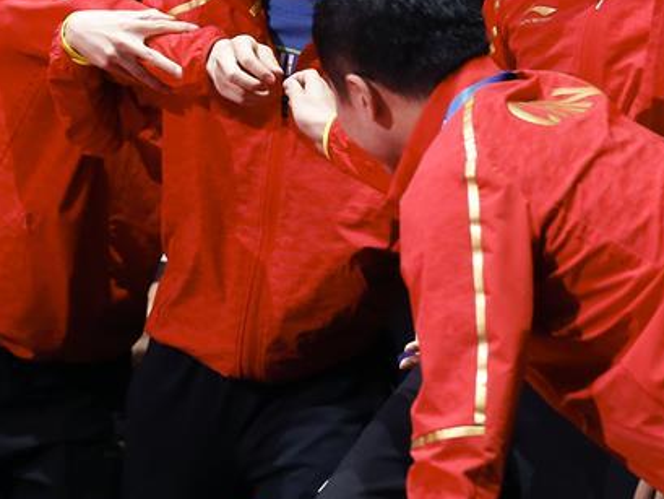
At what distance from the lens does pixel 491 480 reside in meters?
2.39

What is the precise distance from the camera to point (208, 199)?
3355mm

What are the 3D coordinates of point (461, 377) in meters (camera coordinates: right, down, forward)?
(0.16, 0.16, 2.40)

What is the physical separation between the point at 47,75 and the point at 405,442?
0.99m

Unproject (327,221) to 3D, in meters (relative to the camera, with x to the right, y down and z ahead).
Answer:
(-0.01, -0.05, 3.31)

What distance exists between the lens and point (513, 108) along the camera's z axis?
2.54 m

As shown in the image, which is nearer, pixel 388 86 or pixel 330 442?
pixel 388 86

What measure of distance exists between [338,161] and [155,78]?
398 millimetres

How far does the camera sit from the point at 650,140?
2.54 meters

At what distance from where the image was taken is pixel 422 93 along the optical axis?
8.79 ft

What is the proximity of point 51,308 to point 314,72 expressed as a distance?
806mm

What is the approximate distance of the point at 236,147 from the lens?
3338 millimetres

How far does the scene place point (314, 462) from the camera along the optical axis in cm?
333

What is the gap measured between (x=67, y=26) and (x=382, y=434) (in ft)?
3.09

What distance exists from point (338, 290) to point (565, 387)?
2.44 ft

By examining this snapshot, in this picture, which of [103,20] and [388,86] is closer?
[388,86]

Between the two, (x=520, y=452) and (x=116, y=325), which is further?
(x=116, y=325)

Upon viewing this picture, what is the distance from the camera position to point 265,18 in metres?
3.44

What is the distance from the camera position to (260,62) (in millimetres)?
3146

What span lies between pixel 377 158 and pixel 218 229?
593 millimetres

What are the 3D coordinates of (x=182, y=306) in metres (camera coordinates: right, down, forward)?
(-0.26, 0.10, 3.39)
